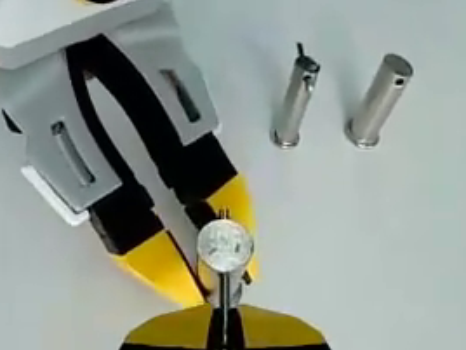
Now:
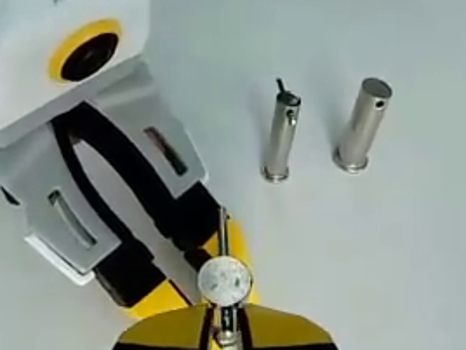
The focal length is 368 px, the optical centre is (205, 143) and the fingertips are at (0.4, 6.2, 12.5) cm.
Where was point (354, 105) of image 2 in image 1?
[373, 80]
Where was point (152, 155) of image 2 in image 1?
[165, 98]
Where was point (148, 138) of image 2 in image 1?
[164, 80]
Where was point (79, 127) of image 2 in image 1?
[93, 64]
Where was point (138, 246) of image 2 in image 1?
[139, 190]
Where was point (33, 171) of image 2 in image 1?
[40, 98]
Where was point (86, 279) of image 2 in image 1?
[79, 219]
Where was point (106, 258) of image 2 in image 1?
[104, 198]
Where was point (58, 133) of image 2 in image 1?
[71, 63]
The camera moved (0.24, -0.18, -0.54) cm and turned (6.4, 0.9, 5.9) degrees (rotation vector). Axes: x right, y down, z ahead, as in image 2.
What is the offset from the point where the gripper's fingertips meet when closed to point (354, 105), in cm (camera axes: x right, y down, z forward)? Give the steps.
Same point in image 1: (373, 80)
Lens distortion: too large to triangulate
Depth by eye ≈ 21.4 cm
Right of the camera ≈ 9.2 cm
Down from the camera ≈ -2.3 cm
Offset = (right, down, depth) − fingertips = (9.2, -2.3, 21.4) − (0.4, 6.2, 12.5) = (8.8, -8.5, 8.9) cm
Between the fingers? no
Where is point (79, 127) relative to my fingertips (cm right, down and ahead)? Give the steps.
Same point in image 1: (93, 64)
Lens distortion: small
With the camera's turn undone = (93, 64) rotated by (-6.4, -0.9, -5.9) degrees = (83, 118)
Parallax in y = 118 − 127 = -9 px, too small to triangulate
Depth by eye ≈ 16.0 cm
Right of the camera ≈ -5.7 cm
Down from the camera ≈ -0.7 cm
Offset = (right, down, depth) − fingertips = (-5.7, -0.7, 16.0) − (0.4, 6.2, 12.5) = (-6.1, -6.9, 3.5) cm
Between the fingers? no
